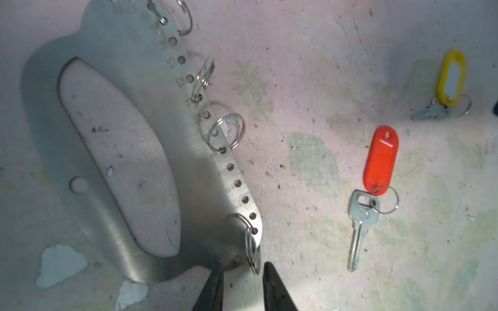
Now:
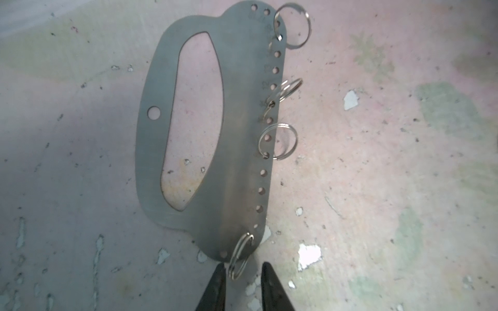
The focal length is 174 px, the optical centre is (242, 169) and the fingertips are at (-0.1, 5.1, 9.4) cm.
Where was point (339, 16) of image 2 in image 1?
[228, 35]
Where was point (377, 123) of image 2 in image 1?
[243, 161]
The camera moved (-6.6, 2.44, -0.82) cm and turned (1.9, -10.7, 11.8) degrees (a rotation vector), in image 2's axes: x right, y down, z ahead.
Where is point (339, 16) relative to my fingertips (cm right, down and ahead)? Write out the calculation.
Same point in image 1: (228, 35)
Lens distortion: small
Corrected for the turn = (228, 35) rotated by (-1.9, 10.7, -11.8) degrees = (235, 48)
Disparity in x = 235 - 339 = -104 px
Pixels from centre = 235 - 242 = -7 px
Depth = (focal length · move right - pixels from centre · move ahead) / disparity = (174 · (-6.6) - (-7) · (-0.82)) / (-104) = (-1148.4 - 5.74) / (-104) = -1154.14 / (-104) = 11.1 cm
Right of the camera ≈ 6.1 cm
Down from the camera ≈ -9.1 cm
Offset = (right, down, depth) - fingertips = (6.1, -9.1, 11.1) - (-0.1, 5.1, 9.4) = (6.2, -14.2, 1.7) cm
Would the fingertips close on that exact spot? no
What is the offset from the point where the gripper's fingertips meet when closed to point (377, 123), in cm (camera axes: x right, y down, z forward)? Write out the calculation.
Same point in image 1: (243, 161)
Lens distortion: small
Corrected for the turn = (243, 161) rotated by (-1.9, 10.7, -11.8) degrees = (275, 163)
Disparity in x = 275 - 377 = -102 px
Pixels from centre = 275 - 242 = 33 px
Depth = (focal length · move right - pixels from centre · move ahead) / disparity = (174 · (-6.6) - 33 · (-0.82)) / (-102) = (-1148.4 - (-27.06)) / (-102) = -1121.34 / (-102) = 11.0 cm
Right of the camera ≈ 8.5 cm
Down from the camera ≈ -2.7 cm
Offset = (right, down, depth) - fingertips = (8.5, -2.7, 11.0) - (-0.1, 5.1, 9.4) = (8.6, -7.8, 1.6) cm
Would the fingertips close on that exact spot? no
